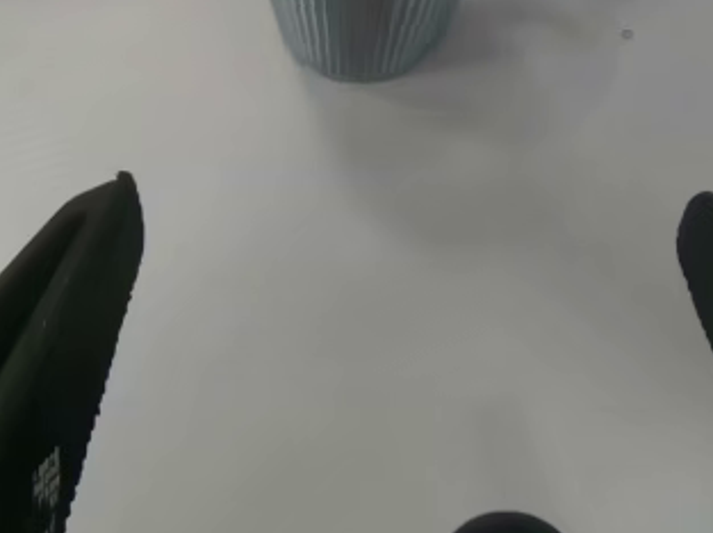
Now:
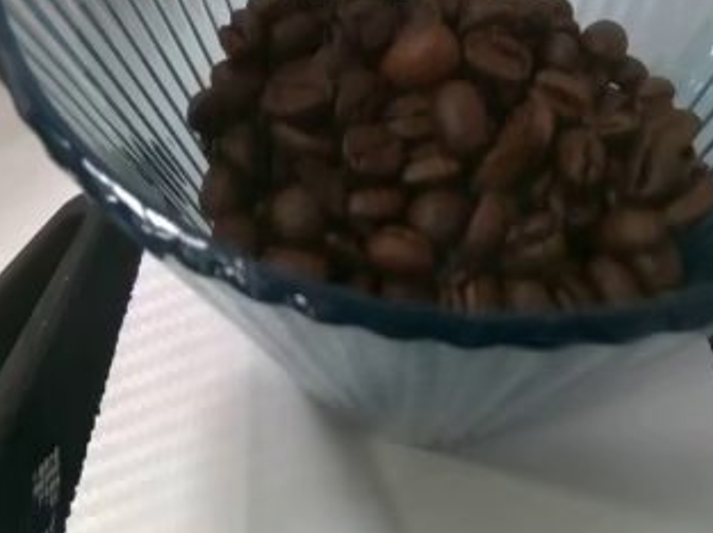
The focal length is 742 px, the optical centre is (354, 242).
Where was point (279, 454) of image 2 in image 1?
[280, 75]
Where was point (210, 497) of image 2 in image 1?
[247, 91]
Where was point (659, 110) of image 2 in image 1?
out of view
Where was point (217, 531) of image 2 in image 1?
[250, 105]
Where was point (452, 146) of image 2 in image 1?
out of view
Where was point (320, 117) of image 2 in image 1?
out of view
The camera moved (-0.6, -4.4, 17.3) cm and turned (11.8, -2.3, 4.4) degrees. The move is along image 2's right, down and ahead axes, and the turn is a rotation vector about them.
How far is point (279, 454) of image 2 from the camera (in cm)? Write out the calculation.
Same point in image 1: (280, 75)
Lens distortion: small
Corrected for the turn = (280, 75) rotated by (-11.8, 2.3, -4.4) degrees = (305, 236)
Shift in y = 236 - 454 = -218 px
Pixels from centre = 236 - 242 = -6 px
Depth = (focal length * move down - pixels from centre * move ahead) / shift = (742 * (-4.4) - (-6) * 17.3) / (-218) = (-3264.8 - (-103.8)) / (-218) = -3161 / (-218) = 14.5 cm
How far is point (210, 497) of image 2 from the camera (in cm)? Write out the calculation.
Same point in image 1: (247, 91)
Lens distortion: small
Corrected for the turn = (247, 91) rotated by (-11.8, 2.3, -4.4) degrees = (274, 253)
Shift in y = 253 - 497 = -244 px
Pixels from centre = 253 - 242 = 11 px
Depth = (focal length * move down - pixels from centre * move ahead) / shift = (742 * (-4.4) - 11 * 17.3) / (-244) = (-3264.8 - 190.3) / (-244) = -3455.1 / (-244) = 14.2 cm
